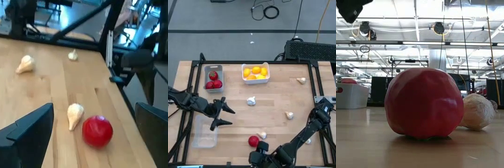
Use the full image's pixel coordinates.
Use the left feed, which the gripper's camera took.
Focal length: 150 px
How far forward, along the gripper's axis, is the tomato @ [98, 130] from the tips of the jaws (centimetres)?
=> 16.5 centimetres ahead.
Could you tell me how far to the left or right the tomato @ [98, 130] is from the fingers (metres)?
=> Looks like 0.027 metres right.
